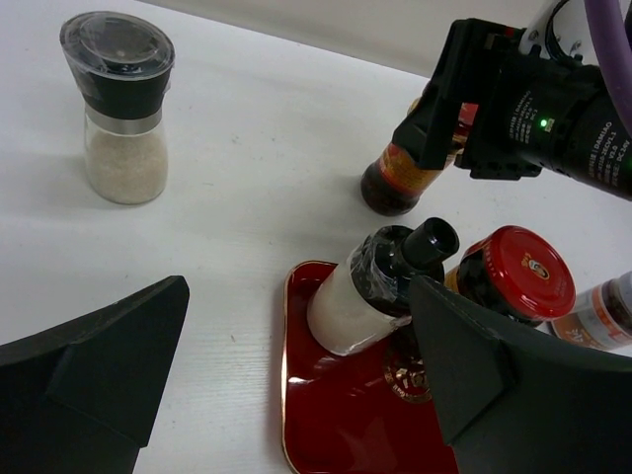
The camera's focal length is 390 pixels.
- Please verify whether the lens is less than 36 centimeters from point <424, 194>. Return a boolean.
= false
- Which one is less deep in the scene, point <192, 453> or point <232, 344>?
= point <192, 453>
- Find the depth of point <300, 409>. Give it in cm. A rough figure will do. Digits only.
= 28
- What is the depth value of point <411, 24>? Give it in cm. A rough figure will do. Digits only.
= 56
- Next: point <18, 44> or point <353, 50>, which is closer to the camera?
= point <18, 44>
